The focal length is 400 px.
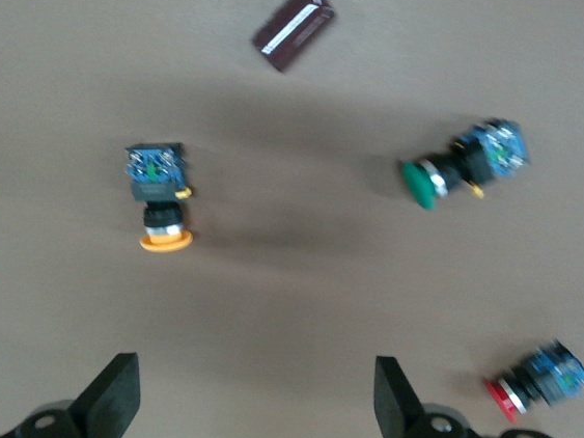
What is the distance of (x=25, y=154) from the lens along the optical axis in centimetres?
30.7

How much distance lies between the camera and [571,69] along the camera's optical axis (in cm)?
28.1

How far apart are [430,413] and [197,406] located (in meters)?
0.343

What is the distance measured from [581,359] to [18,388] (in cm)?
54.4

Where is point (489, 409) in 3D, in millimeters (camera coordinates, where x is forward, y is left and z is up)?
(395, -194, -188)

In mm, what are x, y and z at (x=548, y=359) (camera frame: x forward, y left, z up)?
(355, -227, -125)

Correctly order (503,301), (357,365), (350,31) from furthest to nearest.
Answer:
1. (357,365)
2. (503,301)
3. (350,31)

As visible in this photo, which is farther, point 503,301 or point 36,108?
point 503,301

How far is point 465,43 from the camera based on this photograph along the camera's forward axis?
0.276 meters

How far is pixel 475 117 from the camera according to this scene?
11.58 inches

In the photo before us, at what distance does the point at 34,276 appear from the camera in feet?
1.139

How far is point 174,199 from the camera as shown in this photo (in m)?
0.289

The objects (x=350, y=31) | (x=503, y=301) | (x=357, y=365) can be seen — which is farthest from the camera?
(x=357, y=365)

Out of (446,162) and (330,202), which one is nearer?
(446,162)

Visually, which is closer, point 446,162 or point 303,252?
point 446,162

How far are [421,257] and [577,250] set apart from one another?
0.128 meters

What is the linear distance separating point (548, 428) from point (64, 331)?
0.482 metres

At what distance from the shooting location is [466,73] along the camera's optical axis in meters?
0.283

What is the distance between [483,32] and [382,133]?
0.094 m

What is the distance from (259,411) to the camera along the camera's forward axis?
0.400 m

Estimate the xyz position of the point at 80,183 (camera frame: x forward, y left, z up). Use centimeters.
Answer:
(31.6, 16.9, 2.9)

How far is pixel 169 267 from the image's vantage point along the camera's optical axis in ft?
1.123

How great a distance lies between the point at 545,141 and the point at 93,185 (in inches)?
13.73
